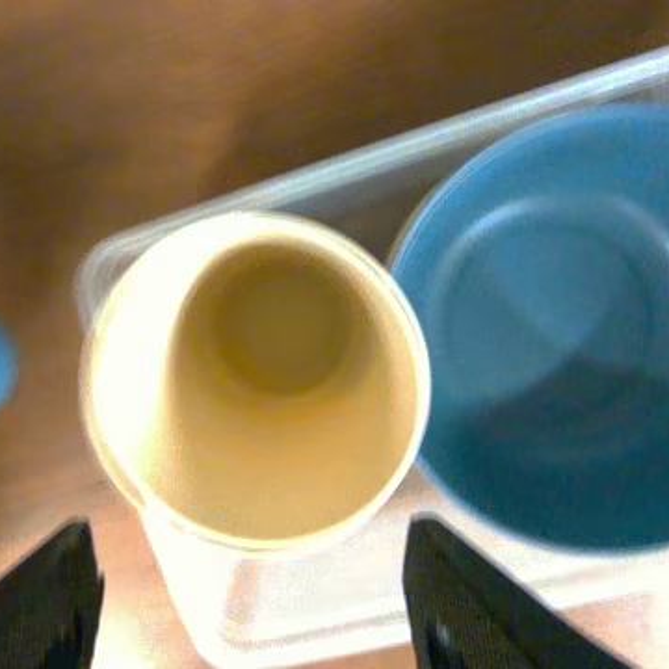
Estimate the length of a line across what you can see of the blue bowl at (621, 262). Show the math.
Actual size ≈ 16.4 cm
Edge pixels: (598, 108), (662, 542)
Size in the image = √((662 − 598)² + (542 − 108)²) = 439 px
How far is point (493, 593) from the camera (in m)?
0.068
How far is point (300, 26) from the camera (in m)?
0.310
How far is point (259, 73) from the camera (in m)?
0.315
